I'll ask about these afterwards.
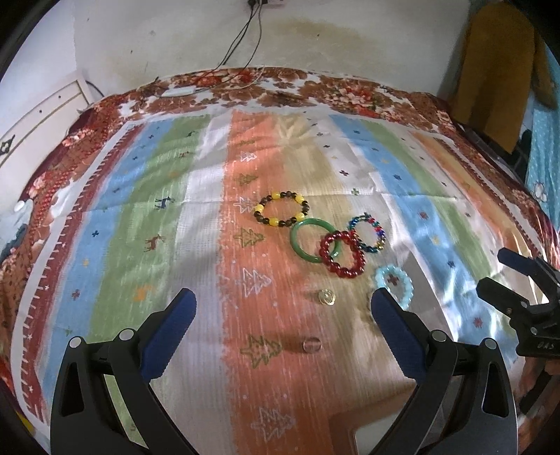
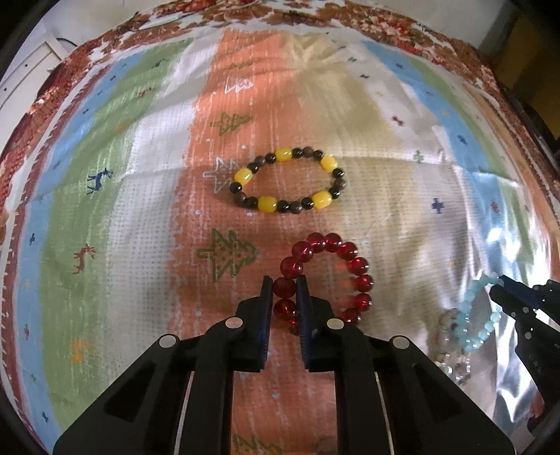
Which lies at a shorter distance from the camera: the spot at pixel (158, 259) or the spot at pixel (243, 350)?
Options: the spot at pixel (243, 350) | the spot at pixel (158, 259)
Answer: the spot at pixel (243, 350)
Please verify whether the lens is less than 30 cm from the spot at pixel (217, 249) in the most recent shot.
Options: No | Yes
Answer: Yes
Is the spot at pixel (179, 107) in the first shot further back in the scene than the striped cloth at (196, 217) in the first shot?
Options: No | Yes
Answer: Yes
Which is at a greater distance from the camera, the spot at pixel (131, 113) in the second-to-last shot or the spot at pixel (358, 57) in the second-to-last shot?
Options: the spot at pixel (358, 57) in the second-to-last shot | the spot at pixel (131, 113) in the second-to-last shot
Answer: the spot at pixel (358, 57) in the second-to-last shot
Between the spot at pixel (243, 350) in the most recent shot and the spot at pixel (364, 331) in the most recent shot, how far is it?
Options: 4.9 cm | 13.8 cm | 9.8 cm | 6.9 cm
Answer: 9.8 cm
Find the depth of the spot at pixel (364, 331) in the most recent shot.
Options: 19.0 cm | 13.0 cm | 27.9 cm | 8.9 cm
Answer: 13.0 cm
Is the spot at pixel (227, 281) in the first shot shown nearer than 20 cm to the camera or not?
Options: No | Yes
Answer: No
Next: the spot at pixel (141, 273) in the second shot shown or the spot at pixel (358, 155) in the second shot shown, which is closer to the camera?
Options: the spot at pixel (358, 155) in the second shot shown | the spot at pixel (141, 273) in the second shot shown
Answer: the spot at pixel (141, 273) in the second shot shown
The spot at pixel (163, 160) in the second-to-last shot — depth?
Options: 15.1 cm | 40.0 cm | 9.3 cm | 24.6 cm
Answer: 40.0 cm
